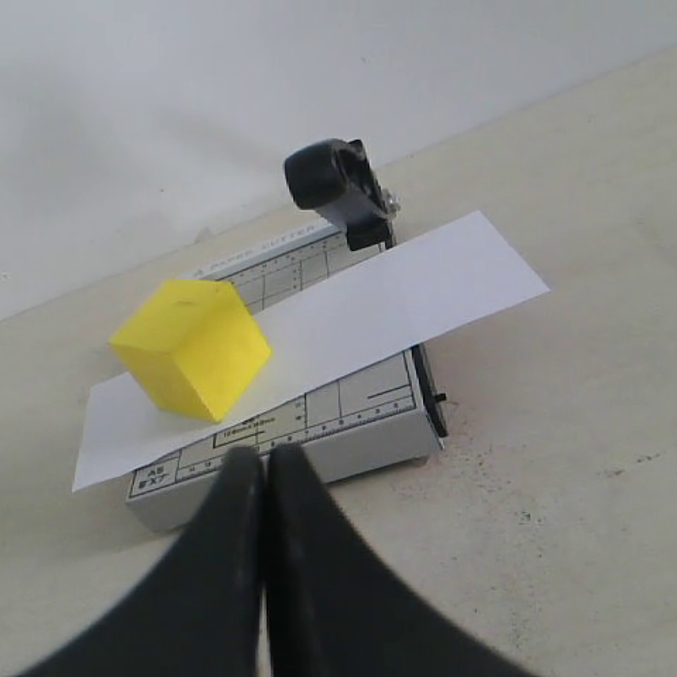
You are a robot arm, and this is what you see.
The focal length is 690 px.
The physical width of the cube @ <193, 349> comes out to 3.3 inches.
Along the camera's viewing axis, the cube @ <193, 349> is 15.5 inches out.
